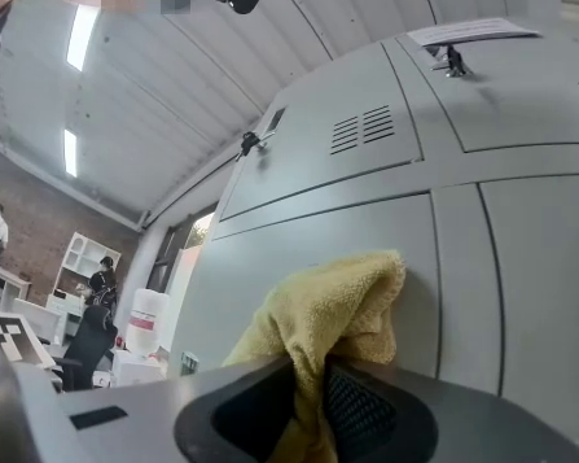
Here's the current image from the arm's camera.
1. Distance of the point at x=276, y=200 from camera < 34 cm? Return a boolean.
true
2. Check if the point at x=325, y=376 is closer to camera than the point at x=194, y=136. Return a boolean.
true
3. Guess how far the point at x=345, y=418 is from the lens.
6.2 cm
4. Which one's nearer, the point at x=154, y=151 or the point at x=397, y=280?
the point at x=397, y=280
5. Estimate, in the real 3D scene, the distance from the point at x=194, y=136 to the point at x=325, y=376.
242.3 cm
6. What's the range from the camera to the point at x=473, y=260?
7.5 cm
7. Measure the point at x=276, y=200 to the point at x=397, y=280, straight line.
15.4 cm
